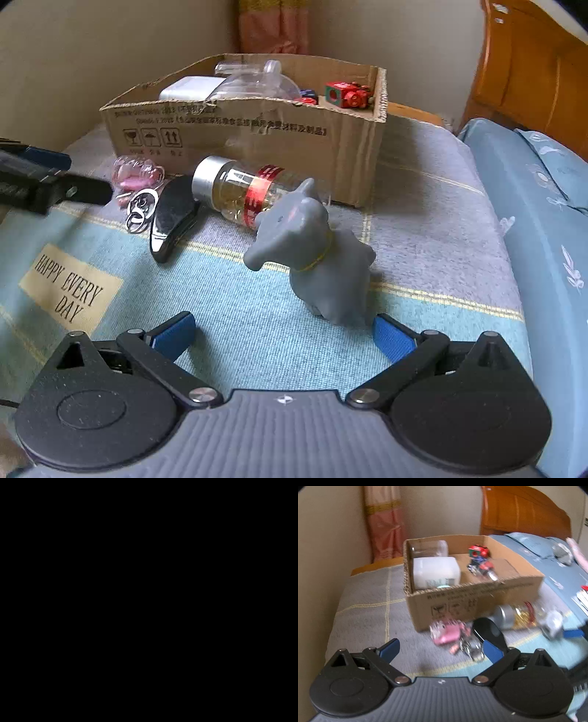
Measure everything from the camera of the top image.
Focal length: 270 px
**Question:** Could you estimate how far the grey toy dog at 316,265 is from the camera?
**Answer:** roughly 12.8 centimeters

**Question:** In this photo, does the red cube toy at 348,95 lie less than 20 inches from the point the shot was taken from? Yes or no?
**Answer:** yes

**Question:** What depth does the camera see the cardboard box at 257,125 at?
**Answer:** roughly 17.7 centimeters

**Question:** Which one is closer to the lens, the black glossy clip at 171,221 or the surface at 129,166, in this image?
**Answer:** the black glossy clip at 171,221

